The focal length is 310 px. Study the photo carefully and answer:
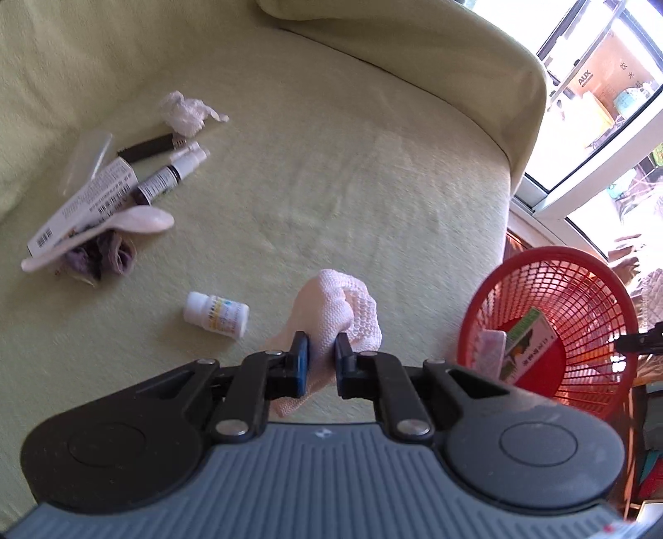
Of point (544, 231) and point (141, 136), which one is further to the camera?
point (544, 231)

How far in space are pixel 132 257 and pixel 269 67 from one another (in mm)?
338

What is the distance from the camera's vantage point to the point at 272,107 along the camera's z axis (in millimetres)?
354

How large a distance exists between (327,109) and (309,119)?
0.037 m

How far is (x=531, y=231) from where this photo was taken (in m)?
0.976

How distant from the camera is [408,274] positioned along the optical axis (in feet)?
1.029

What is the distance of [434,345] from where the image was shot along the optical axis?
11.62 inches

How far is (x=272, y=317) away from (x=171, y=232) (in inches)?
4.93

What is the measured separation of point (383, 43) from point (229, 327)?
0.519 m

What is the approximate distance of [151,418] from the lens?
59mm

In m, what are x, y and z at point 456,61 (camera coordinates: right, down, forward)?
(0.219, -0.357, 0.402)

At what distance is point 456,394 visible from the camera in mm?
73

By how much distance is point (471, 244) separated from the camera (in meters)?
0.356

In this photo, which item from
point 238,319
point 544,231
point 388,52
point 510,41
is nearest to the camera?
point 238,319

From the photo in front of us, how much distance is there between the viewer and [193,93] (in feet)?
1.085

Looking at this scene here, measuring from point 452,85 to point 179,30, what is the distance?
46.2 cm

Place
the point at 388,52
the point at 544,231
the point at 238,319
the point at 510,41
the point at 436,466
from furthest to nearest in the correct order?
the point at 544,231, the point at 388,52, the point at 510,41, the point at 238,319, the point at 436,466

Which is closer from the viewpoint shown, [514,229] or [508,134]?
[508,134]

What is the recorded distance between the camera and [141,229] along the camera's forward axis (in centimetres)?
23.5

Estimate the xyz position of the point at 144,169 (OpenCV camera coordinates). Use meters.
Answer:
(-0.200, -0.112, 0.283)

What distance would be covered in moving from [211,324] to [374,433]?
19.6cm

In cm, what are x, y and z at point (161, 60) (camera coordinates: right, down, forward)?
(-24.3, -30.9, 32.5)

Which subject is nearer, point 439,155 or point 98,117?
point 98,117
